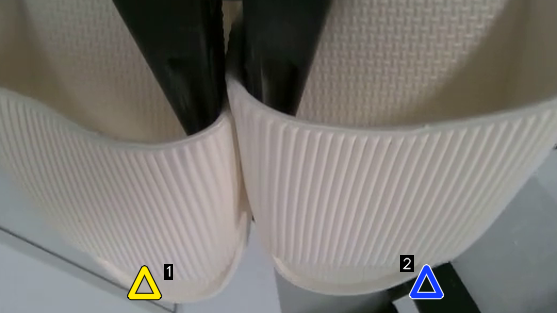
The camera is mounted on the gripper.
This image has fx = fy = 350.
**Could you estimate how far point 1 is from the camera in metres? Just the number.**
0.14

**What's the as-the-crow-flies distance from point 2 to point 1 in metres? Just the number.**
1.87

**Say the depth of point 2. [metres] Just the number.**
1.75

